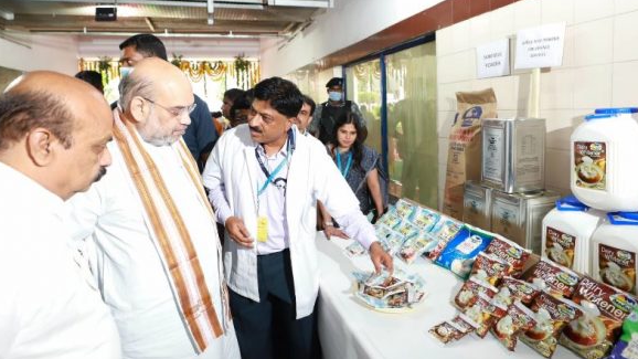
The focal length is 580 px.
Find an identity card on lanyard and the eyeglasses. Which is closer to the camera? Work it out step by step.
Identity card on lanyard: pixel (264, 187), depth ~ 207.5 cm
Eyeglasses: pixel (173, 109), depth ~ 166.4 cm
Comparison: 166.4 < 207.5
Answer: eyeglasses
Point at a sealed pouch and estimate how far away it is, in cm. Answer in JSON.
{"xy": [596, 319], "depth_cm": 148.8}
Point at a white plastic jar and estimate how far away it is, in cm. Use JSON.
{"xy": [616, 161], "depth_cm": 175.9}
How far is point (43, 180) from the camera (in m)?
1.12
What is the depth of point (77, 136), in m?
1.14
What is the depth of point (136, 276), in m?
1.60
